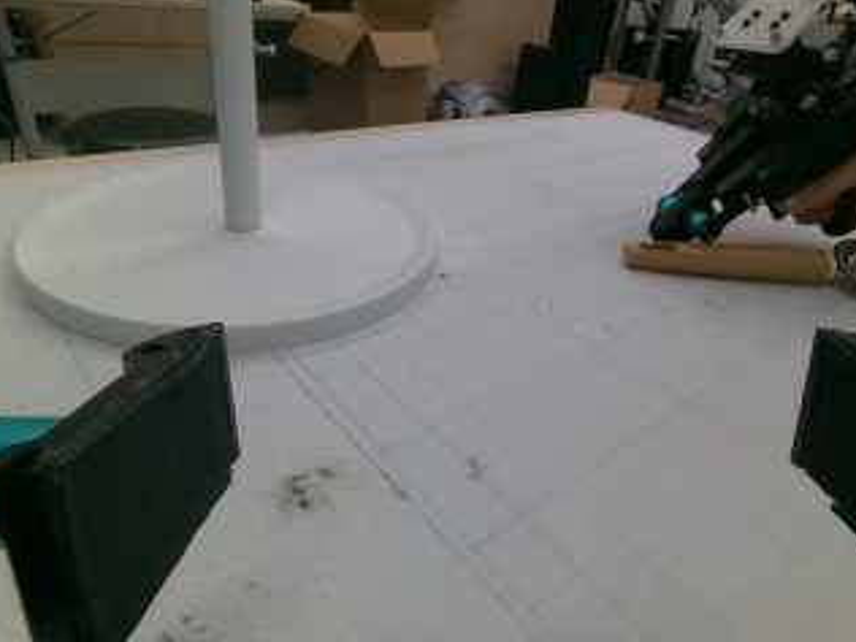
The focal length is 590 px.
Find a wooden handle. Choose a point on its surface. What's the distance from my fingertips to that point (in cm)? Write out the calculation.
Where the fingertips would meet: at (505, 356), depth ≈ 11.4 cm
Wooden handle: at (732, 261), depth ≈ 34.9 cm
Ahead = object depth − fingertip depth = 34.9 − 11.4 = 23.5 cm
Right of the fingertips ≈ 15.5 cm
Down from the fingertips ≈ -4.1 cm
Distance = √(ahead² + right² + down²) = √(23.5² + 15.5² + (-4.1)²) = 28.4 cm
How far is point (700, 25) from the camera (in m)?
3.61
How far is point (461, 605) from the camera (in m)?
0.16
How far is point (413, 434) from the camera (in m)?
0.21
